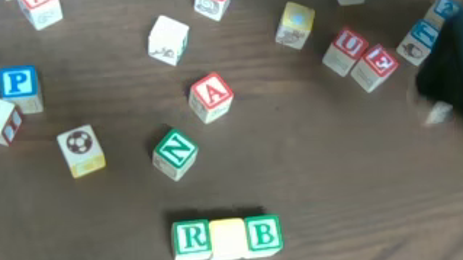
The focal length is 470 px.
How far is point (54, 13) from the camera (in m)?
0.448
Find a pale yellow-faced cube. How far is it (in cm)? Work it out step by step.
Position in the image: (228, 228)
Endpoints: (211, 241), (247, 239)
Apparent size = √((247 - 211)² + (241 - 239)²) = 36 px
Physical size ≈ 3.1 cm
Distance = focal length · physical size / apparent size = 470 · 3.1 / 36 = 40.5 cm
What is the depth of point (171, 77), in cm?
46.5
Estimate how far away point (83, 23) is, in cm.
46.5
